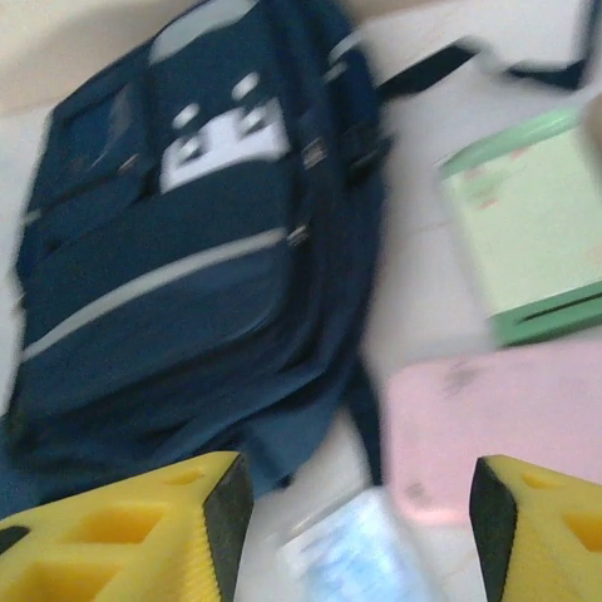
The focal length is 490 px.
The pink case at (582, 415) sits 8 inches from the gripper's fingertips.
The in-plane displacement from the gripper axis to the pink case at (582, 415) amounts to 4 inches to the right and 4 inches down.
